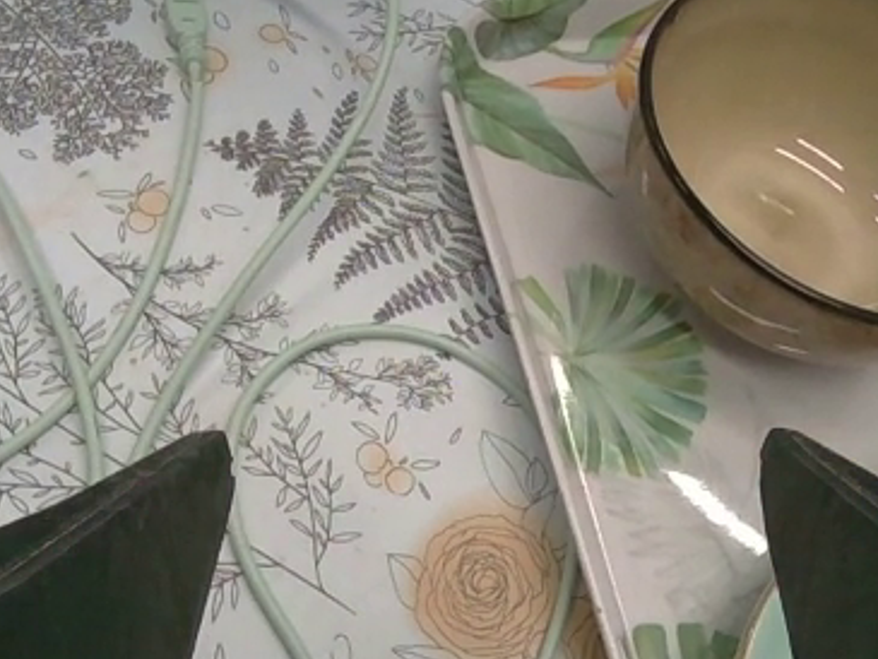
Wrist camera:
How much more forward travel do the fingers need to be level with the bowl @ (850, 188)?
Approx. 0.162 m.
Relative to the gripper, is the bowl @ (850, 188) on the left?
Nope.
